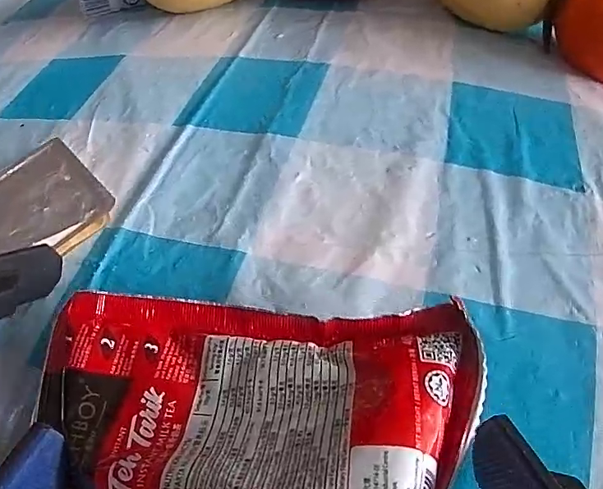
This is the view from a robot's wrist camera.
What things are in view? I can see a red Teh Tarik packet, a checkered tablecloth, dark gripper fingers, a clear flat-ended object at the left, and some yellow and orange round items partly in view at the top.
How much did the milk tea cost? I can't tell what it cost from the photo.
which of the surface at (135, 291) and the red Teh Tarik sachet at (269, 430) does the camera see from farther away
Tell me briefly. The more distant is the surface at (135, 291).
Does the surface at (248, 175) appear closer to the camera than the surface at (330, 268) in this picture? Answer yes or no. no
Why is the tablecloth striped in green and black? It isn't; the tablecloth has a blue and white checkered pattern.
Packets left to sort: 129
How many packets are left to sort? 129 packets
